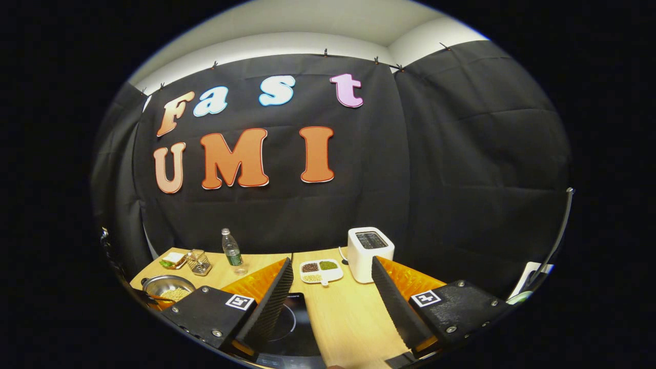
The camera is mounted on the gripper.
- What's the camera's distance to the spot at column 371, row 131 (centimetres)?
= 87.0
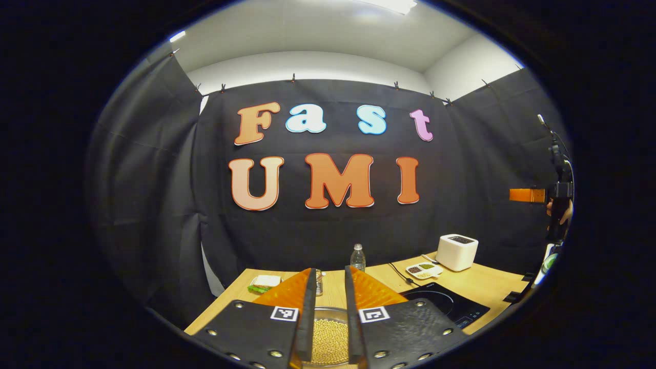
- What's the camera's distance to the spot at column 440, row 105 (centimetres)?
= 100.8
